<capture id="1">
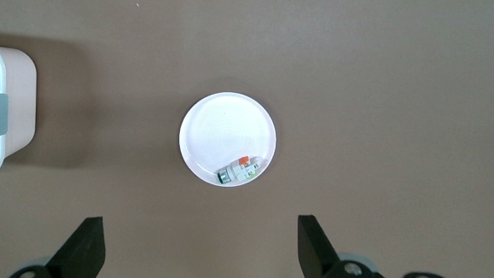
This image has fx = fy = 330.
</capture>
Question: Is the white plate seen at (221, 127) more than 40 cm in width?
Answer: Nope.

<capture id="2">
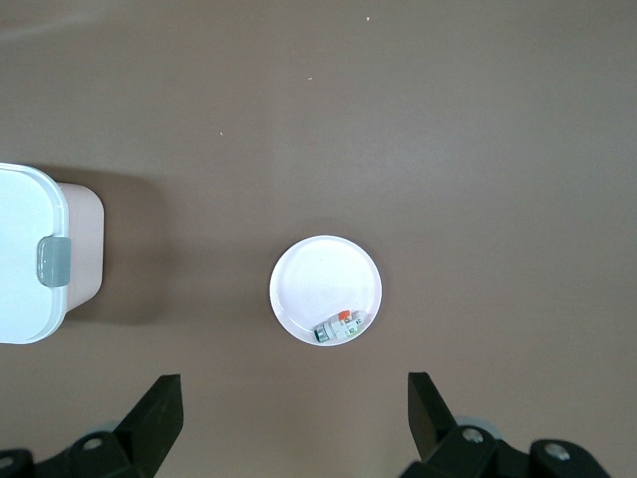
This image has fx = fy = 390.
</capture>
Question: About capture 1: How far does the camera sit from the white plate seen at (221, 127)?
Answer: About 64.2 cm.

